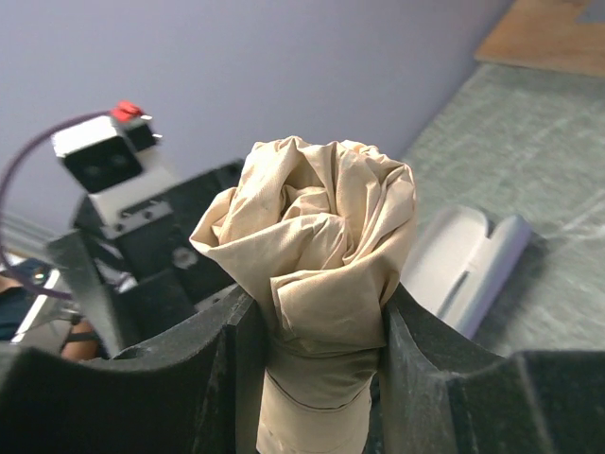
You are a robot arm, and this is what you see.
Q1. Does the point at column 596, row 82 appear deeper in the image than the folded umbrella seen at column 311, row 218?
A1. Yes

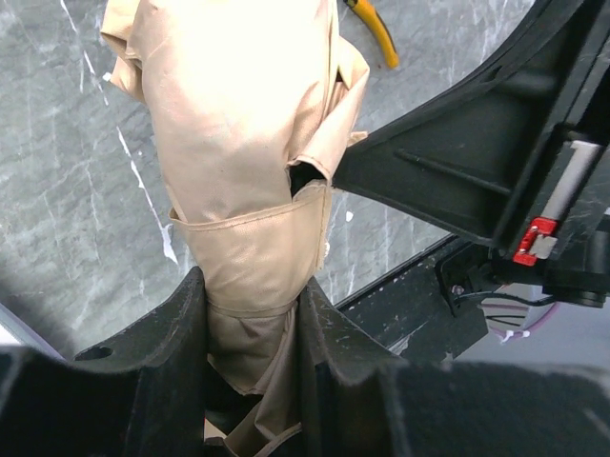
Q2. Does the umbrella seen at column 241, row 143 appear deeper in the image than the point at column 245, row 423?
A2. No

